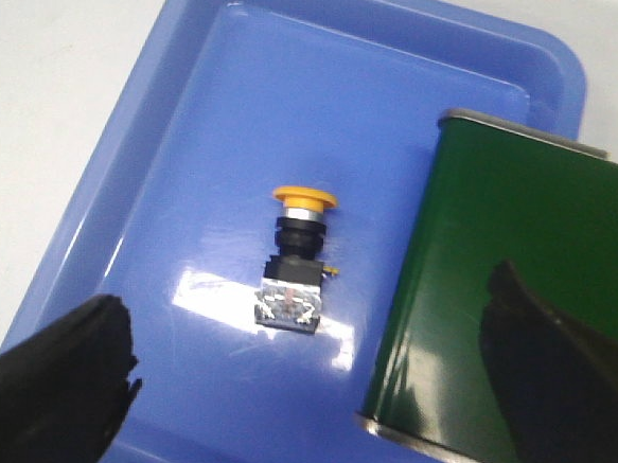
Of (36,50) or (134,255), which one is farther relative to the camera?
(36,50)

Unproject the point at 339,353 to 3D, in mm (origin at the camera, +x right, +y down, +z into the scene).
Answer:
(18, 69, 301)

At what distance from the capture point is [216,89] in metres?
0.340

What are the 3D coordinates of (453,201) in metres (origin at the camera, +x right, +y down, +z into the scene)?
(0.070, -0.015, 0.254)

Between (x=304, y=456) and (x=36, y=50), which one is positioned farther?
(x=36, y=50)

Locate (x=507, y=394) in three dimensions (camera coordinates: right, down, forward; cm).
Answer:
(3.6, 3.0, 9.8)

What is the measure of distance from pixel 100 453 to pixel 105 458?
21.4cm

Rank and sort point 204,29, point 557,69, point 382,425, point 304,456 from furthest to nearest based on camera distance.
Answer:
point 204,29 > point 557,69 > point 304,456 > point 382,425

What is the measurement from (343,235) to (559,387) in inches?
9.31

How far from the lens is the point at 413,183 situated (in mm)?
322

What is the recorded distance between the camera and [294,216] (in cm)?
28.9

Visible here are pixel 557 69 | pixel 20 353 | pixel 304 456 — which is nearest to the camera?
pixel 20 353

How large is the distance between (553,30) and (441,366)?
0.817 feet

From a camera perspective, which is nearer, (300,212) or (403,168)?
(300,212)

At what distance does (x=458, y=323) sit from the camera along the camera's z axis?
0.791ft

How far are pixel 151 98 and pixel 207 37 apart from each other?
6.6 cm

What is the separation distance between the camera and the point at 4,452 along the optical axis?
65mm

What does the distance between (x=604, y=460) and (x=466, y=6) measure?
0.342 meters

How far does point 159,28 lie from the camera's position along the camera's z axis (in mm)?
317

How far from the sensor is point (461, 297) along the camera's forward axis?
24.4 centimetres

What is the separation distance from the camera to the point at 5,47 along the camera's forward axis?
348mm

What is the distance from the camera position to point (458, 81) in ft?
1.106

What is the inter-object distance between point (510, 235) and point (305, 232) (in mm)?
105
